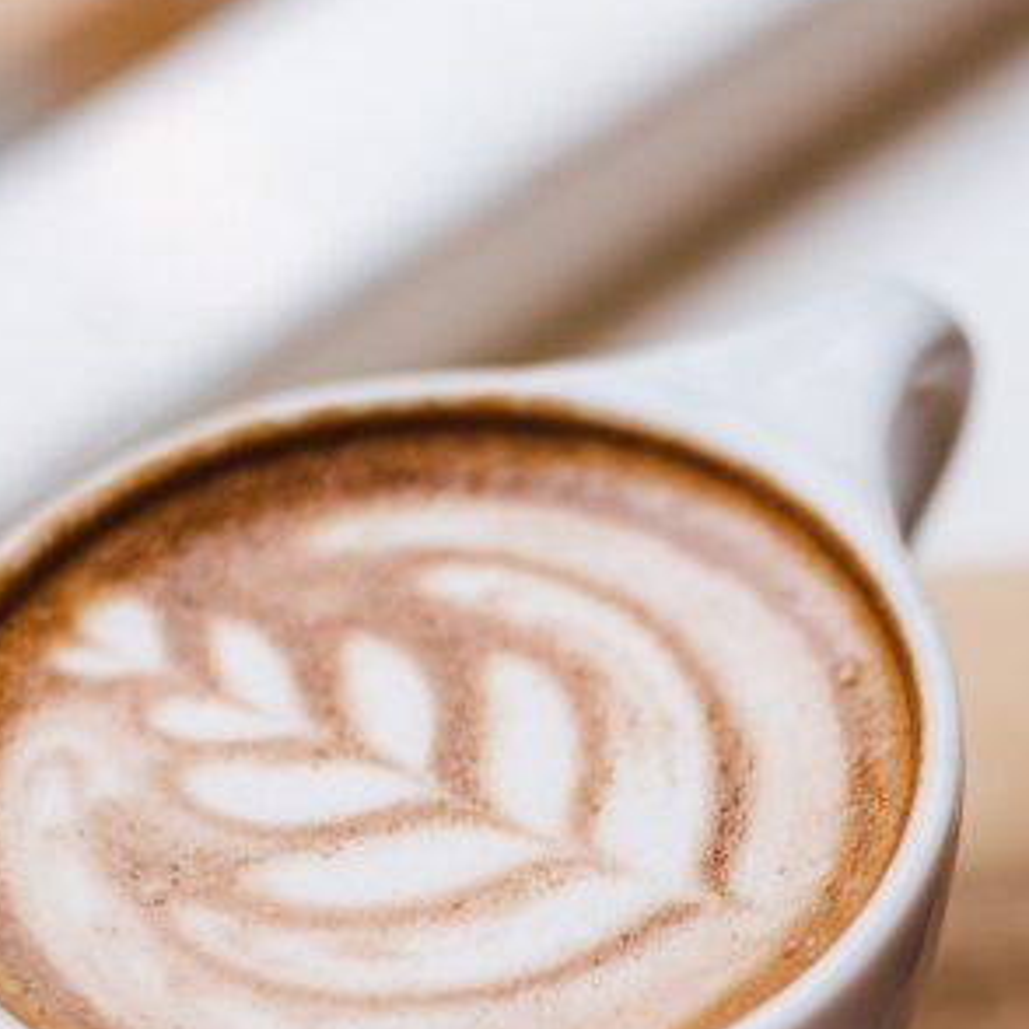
[request] camera to the espresso drink distance pls
[reply] about 382 mm
[request] Work out how far the cup handle is from the camera's viewpoint.
[reply] about 412 mm
[request] What's the camera's distance to point column 169, row 736?
[reply] about 384 mm
